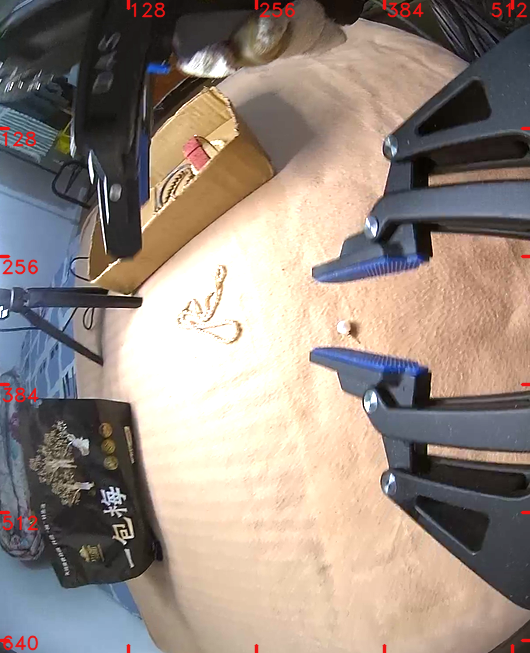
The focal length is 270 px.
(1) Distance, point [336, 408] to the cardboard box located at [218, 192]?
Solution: about 21.0 centimetres
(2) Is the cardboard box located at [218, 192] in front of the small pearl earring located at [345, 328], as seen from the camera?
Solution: no
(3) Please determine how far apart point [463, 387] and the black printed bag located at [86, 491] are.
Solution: about 36.0 centimetres
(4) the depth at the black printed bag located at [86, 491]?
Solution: about 21.3 centimetres
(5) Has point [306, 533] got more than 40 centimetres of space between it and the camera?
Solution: no
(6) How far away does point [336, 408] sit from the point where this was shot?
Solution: about 17.5 centimetres
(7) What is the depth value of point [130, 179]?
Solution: about 9.3 centimetres
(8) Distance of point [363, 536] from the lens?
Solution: about 14.2 centimetres
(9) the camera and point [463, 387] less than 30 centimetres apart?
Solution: yes
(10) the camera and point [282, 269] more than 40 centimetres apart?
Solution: no
